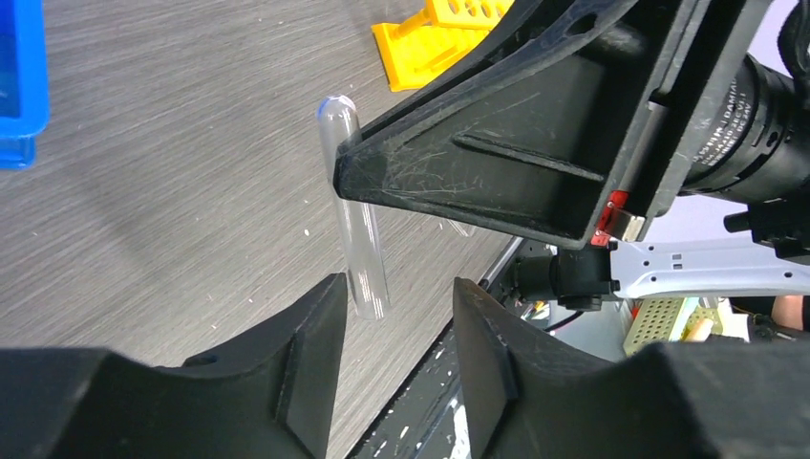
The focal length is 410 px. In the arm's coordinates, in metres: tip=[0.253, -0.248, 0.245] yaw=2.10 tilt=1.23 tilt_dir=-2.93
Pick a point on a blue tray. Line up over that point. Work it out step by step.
Blue tray: pixel (24, 71)
Spot straight below the gripper: (204, 309)
Offset right in the image: about -0.120 m
Offset up in the image: about 0.107 m
Image right, in the arm's axes = (cos(yaw), sin(yaw)) = (cos(2.10), sin(2.10)) = (-0.505, 0.863)
Image up, in the arm's axes = (-sin(yaw), cos(yaw)) = (-0.863, -0.505)
Move = offset right * image right + offset up * image up = -0.120 * (-0.505, 0.863) + 0.107 * (-0.863, -0.505) = (-0.032, -0.158) m
Target = tip + move = (0.253, -0.248) + (-0.032, -0.158) = (0.221, -0.406) m
Distance to move = sqrt((-0.032)^2 + (-0.158)^2) = 0.161 m
Lined up already (within 0.02 m)? 0.161 >= 0.02, so no
